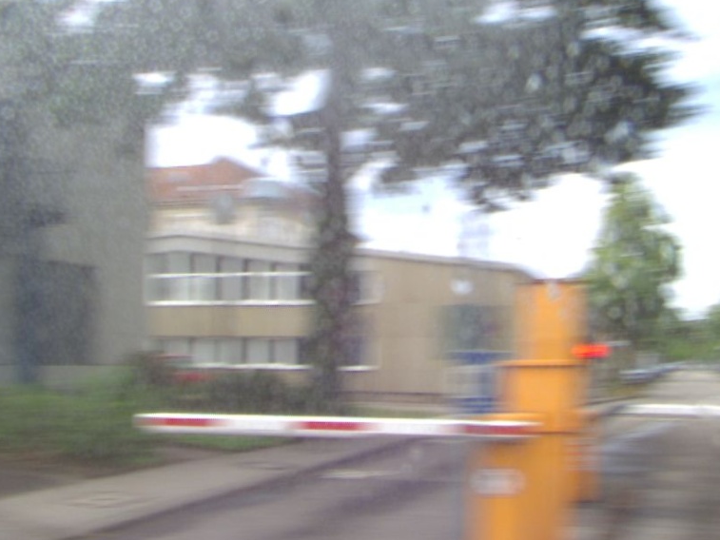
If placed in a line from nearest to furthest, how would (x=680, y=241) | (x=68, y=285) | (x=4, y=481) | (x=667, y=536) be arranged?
(x=667, y=536) < (x=4, y=481) < (x=68, y=285) < (x=680, y=241)

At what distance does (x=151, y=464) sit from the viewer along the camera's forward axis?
39.4ft

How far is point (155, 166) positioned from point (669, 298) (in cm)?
3091

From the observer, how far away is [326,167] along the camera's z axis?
59.2ft

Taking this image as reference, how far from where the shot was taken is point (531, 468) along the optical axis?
5.47m

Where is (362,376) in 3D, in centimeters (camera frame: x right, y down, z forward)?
(11, 403, 3628)

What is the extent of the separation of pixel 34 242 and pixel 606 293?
28.9m

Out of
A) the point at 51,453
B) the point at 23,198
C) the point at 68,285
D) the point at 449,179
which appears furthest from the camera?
the point at 449,179

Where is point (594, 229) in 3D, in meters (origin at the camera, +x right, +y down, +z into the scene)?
(11.83, -1.91, 47.11)

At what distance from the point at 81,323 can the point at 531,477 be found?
18550 mm

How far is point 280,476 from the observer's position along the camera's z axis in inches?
467

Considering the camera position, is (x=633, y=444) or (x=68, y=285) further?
(x=68, y=285)

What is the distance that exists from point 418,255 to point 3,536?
95.1ft

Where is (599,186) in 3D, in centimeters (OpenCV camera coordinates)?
(562, -184, 2196)

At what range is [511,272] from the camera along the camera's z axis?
3475cm

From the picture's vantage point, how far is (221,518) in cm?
882

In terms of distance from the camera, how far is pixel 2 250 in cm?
1794

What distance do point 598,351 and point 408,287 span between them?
26116 mm

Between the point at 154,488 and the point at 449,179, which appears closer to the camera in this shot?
the point at 154,488

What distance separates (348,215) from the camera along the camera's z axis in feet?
58.8

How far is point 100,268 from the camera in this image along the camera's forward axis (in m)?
22.9

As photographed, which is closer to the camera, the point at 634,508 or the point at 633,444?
the point at 634,508

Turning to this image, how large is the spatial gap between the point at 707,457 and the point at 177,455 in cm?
826
